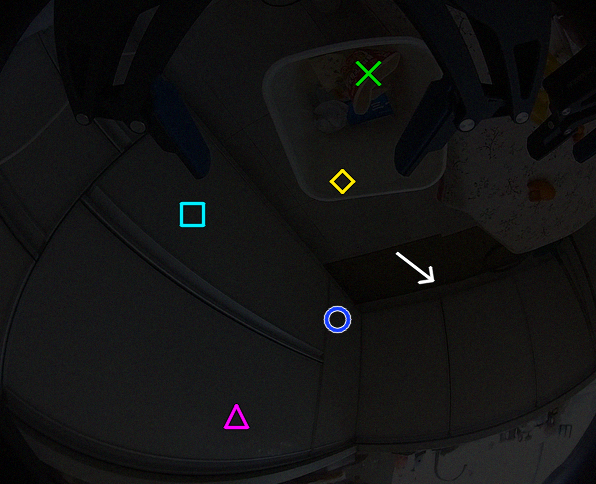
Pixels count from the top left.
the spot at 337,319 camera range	0.822 m
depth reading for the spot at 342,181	0.359 m
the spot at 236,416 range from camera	0.324 m
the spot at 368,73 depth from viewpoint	0.287 m
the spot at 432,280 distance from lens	0.954 m
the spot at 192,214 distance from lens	0.389 m
